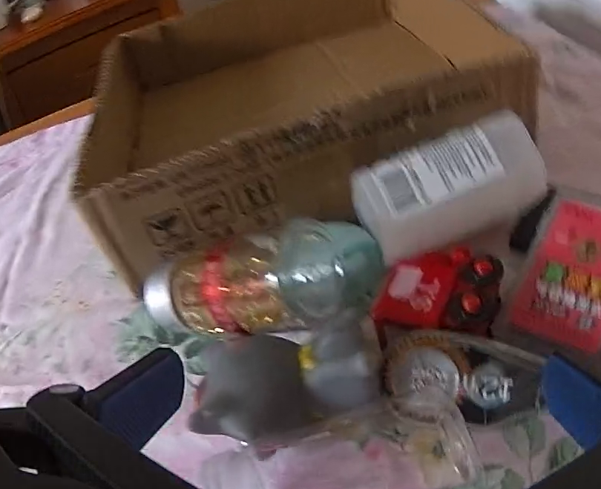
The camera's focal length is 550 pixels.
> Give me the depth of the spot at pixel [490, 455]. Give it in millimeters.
202 millimeters
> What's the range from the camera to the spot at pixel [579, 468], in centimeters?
6.6 centimeters
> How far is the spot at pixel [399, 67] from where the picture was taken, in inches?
16.0 inches
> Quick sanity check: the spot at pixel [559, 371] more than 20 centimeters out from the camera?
No
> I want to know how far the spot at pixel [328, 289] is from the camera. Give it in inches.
9.1 inches
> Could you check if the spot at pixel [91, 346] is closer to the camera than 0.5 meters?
Yes
